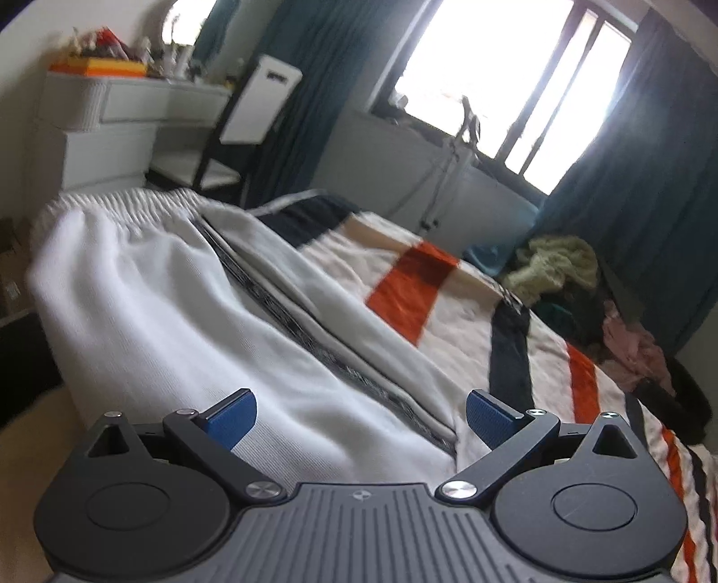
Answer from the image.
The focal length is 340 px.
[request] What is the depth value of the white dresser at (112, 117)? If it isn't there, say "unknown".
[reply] 25.8in
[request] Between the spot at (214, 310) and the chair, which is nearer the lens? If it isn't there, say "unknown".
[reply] The spot at (214, 310)
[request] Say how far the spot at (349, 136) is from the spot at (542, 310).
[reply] 53.7in
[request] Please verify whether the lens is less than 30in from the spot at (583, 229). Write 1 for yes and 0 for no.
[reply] 0
